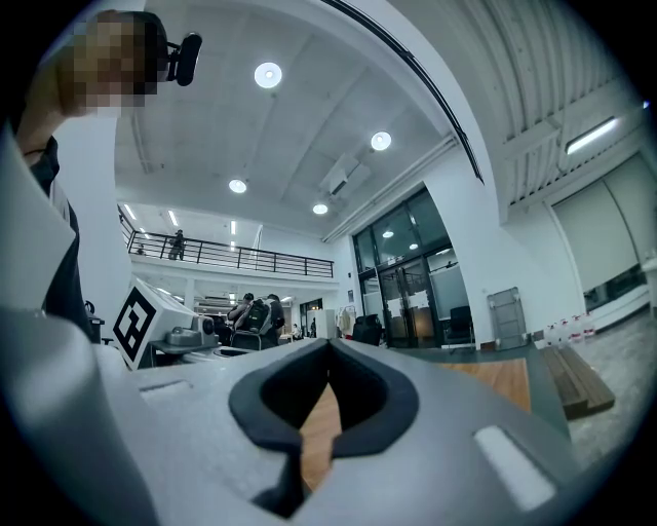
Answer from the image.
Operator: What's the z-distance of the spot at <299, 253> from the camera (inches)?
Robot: 257.6in
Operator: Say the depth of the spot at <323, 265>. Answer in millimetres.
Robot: 6835mm
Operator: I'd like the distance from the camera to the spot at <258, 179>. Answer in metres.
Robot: 5.162m
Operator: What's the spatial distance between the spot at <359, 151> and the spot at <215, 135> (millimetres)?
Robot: 4701mm
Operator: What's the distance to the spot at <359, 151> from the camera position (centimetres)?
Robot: 443.1cm
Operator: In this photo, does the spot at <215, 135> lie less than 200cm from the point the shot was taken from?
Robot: no
